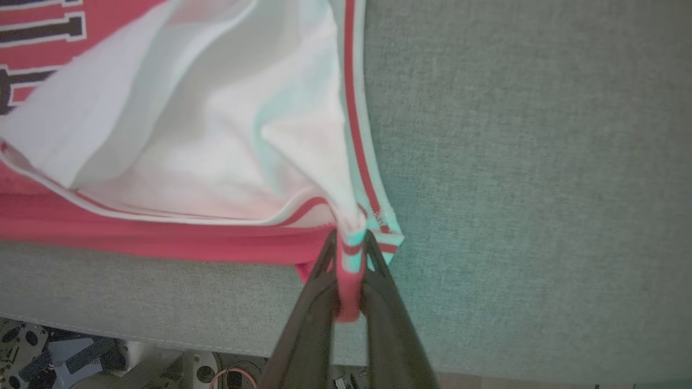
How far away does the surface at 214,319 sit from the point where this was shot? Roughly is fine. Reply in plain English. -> That's 14 centimetres.
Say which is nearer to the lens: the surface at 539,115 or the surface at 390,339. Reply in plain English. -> It looks like the surface at 390,339 is nearer.
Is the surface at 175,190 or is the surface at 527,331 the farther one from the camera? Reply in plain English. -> Looks like the surface at 527,331.
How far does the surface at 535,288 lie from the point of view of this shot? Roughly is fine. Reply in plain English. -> I'd estimate 12 centimetres.
